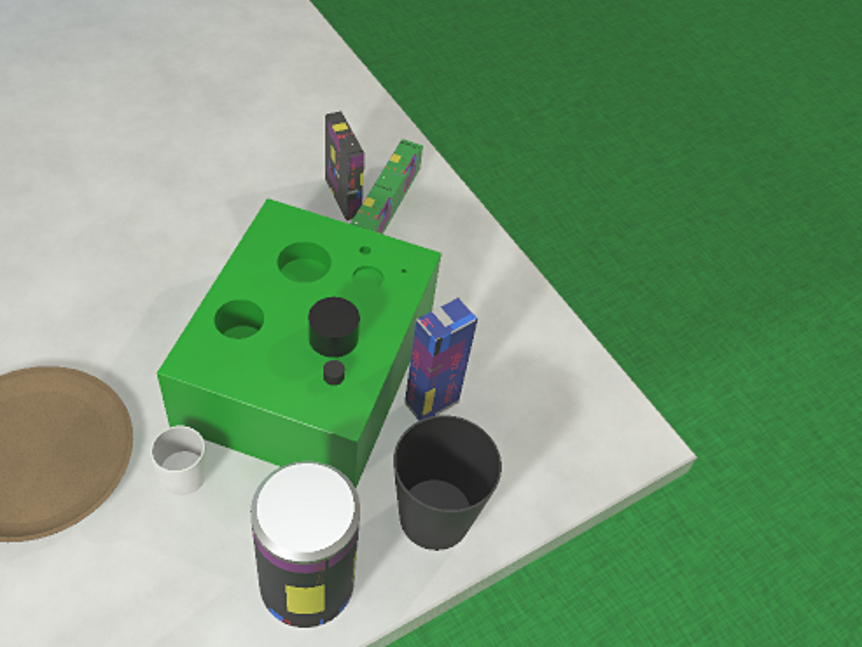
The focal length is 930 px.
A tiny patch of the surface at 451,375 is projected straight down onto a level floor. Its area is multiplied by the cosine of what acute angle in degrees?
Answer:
90
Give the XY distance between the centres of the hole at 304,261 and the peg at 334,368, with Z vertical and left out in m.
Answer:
0.111
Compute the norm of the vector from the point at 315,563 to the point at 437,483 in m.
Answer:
0.174
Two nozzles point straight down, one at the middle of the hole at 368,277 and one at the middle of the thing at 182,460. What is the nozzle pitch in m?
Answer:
0.191
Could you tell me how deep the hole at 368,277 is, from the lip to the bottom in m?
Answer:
0.004
